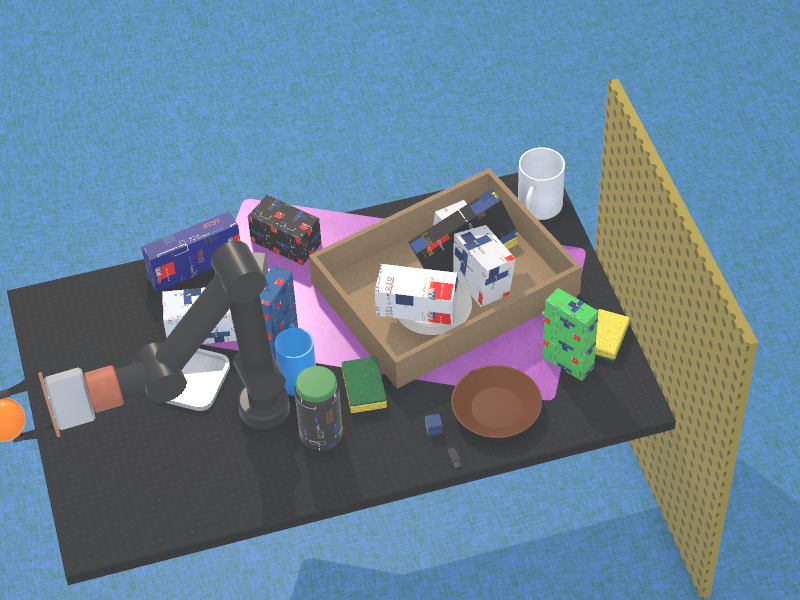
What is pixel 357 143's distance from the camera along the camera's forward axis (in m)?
4.671

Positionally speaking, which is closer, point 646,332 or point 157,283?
point 157,283

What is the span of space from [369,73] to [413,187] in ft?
1.364

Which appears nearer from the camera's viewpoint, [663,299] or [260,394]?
[260,394]

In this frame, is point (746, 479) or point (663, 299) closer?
point (663, 299)

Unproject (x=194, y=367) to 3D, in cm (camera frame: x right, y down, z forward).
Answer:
(-37.0, 12.2, 341.9)

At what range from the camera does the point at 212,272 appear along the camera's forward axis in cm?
356.7

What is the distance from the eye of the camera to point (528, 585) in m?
3.851

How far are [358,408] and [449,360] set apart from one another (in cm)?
19.7

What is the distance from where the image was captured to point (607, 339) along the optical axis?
11.176ft

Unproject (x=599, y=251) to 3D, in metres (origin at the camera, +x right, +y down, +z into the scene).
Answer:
(0.415, -0.101, 3.948)

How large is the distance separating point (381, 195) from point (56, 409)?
1626mm

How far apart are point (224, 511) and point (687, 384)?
92.9 cm

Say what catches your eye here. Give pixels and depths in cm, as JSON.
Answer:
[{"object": "mug", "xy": [541, 182], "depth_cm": 355.1}]

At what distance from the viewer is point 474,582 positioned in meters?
3.859

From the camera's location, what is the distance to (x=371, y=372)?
3370 millimetres

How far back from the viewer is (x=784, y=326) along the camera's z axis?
4264mm

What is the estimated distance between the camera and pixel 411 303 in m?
3.375
